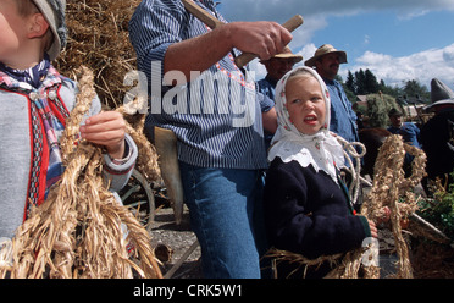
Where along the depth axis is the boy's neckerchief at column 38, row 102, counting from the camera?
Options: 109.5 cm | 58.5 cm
109.5 cm
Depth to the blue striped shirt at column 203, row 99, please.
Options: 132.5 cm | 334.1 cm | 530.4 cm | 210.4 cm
132.5 cm
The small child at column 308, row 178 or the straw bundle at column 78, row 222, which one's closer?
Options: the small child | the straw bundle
the straw bundle
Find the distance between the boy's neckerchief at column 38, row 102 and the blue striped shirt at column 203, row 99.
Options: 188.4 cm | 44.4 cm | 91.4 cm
44.4 cm
